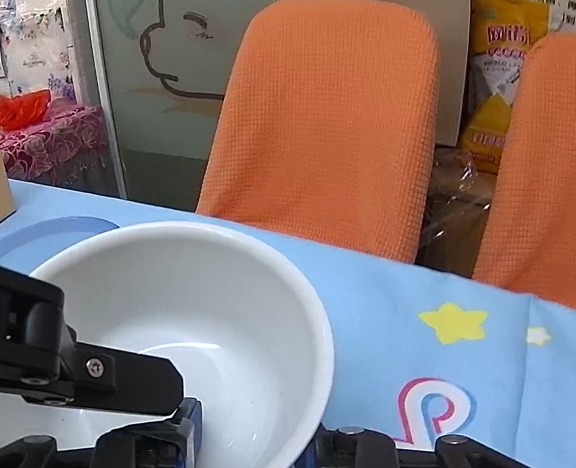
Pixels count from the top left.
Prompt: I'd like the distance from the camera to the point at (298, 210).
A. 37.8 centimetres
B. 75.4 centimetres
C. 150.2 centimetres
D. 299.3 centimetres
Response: B. 75.4 centimetres

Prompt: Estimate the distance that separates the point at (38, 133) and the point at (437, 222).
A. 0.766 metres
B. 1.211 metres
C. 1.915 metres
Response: B. 1.211 metres

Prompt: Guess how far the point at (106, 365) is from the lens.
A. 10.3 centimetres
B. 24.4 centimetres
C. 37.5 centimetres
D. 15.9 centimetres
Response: A. 10.3 centimetres

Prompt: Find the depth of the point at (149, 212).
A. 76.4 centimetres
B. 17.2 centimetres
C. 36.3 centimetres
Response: C. 36.3 centimetres

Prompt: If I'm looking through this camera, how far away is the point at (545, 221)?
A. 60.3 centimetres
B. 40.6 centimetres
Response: A. 60.3 centimetres

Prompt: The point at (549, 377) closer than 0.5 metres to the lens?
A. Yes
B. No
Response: A. Yes

